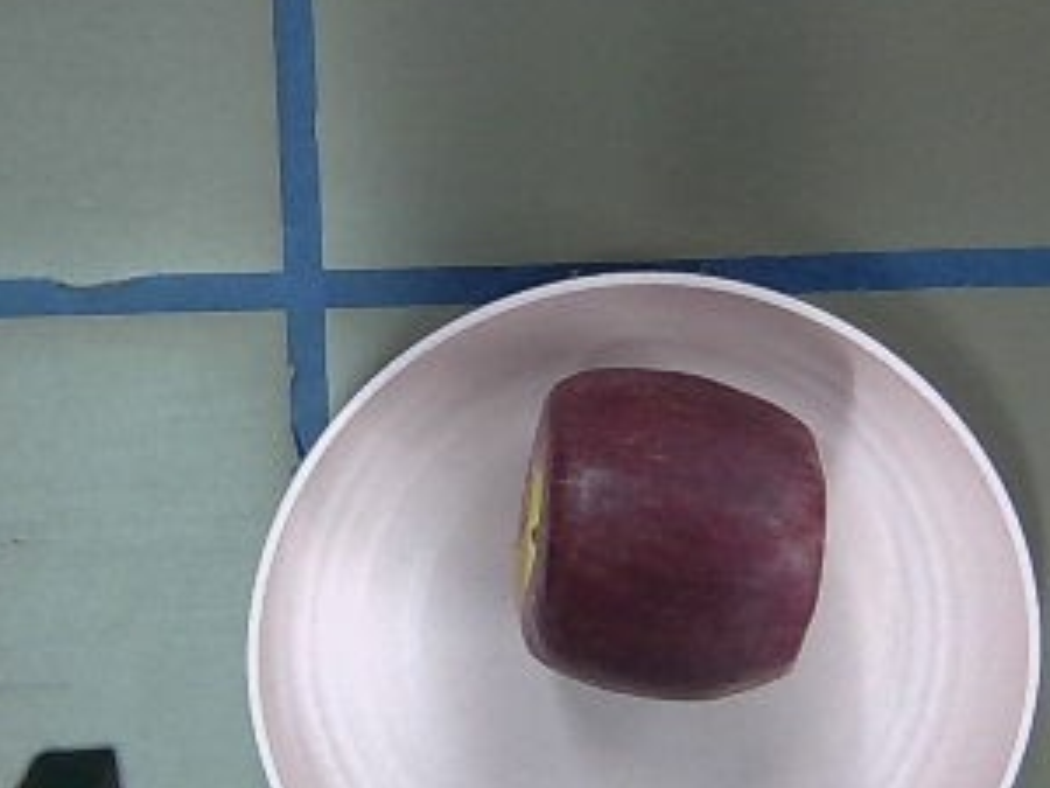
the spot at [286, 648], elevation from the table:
20 millimetres
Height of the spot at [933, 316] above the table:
0 millimetres
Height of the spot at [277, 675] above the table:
22 millimetres
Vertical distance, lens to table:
417 millimetres
